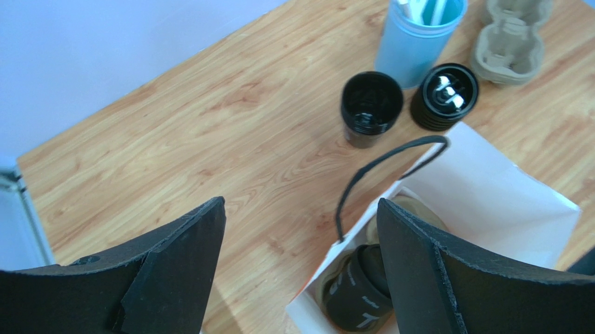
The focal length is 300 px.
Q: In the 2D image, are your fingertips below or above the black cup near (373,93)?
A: below
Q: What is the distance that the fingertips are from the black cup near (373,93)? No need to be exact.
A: roughly 38 cm
